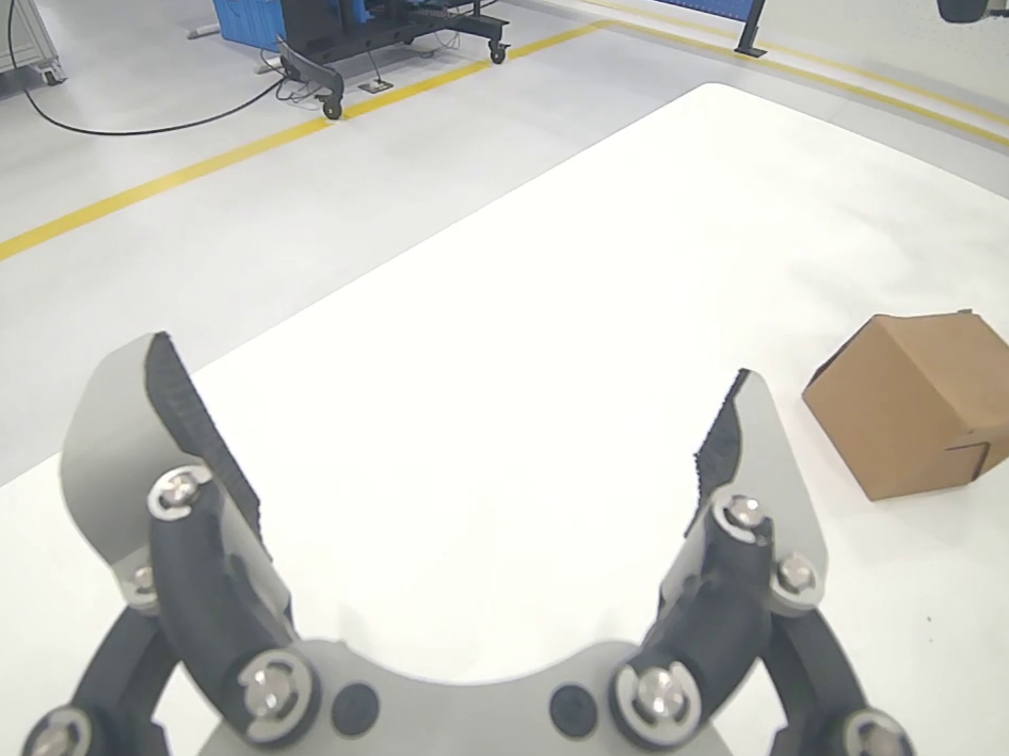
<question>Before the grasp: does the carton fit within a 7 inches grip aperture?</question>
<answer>Yes.</answer>
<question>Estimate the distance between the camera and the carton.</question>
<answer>Around 10.2 inches.</answer>
